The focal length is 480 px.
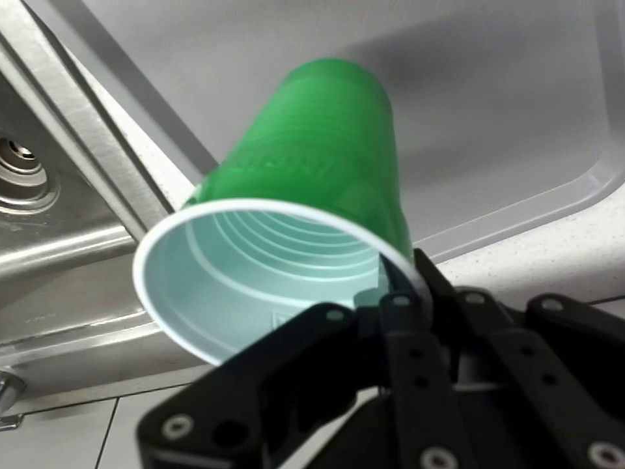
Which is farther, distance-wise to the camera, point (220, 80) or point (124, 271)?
point (124, 271)

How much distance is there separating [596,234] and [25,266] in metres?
0.618

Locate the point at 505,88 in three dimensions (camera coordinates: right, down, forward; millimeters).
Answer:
(131, -99, 320)

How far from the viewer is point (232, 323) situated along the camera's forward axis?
0.615 ft

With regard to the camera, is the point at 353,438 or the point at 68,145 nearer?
the point at 353,438

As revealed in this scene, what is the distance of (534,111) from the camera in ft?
1.090

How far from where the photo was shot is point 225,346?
0.181 meters

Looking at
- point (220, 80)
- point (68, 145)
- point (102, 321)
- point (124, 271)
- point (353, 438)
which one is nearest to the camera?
point (353, 438)

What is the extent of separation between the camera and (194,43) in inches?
11.67

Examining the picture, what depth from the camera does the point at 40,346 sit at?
0.515 meters

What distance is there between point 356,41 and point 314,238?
0.498 ft

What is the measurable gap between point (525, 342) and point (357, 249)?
0.115 m

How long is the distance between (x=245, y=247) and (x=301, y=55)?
160 mm

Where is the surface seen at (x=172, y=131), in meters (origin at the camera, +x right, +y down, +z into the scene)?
(-0.096, -0.071, 0.328)

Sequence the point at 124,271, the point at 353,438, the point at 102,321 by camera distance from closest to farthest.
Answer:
the point at 353,438, the point at 102,321, the point at 124,271

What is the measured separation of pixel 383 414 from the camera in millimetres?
90

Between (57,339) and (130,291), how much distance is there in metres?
0.089

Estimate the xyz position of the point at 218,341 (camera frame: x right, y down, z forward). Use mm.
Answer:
(-36, 40, 181)

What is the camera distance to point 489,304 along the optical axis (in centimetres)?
12.4

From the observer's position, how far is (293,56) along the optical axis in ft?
0.995

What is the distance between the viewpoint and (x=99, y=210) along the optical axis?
1.787 feet

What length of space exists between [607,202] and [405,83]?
0.707ft

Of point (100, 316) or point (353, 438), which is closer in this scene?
point (353, 438)
